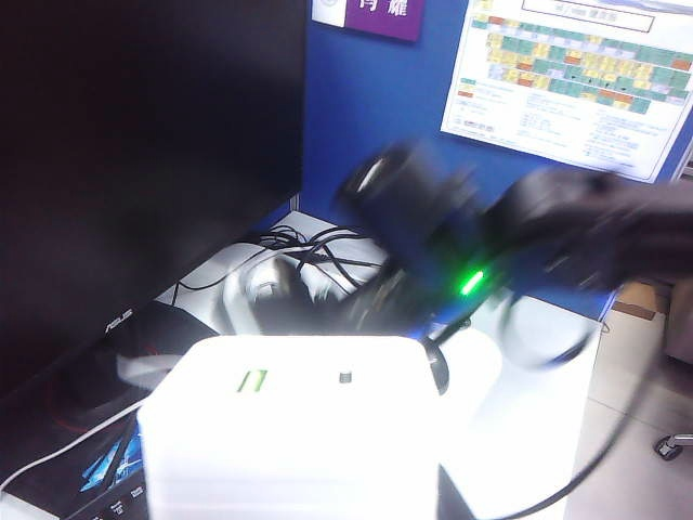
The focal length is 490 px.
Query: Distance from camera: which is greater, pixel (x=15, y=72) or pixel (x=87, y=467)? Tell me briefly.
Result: Pixel (x=87, y=467) lies farther out.
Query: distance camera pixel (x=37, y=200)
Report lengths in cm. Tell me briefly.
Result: Close to 33.6 cm.
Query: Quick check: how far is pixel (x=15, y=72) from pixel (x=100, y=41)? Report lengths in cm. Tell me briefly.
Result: Estimated: 5.9 cm.
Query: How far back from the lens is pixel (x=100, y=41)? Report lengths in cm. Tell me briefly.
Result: Somewhere near 32.8 cm.
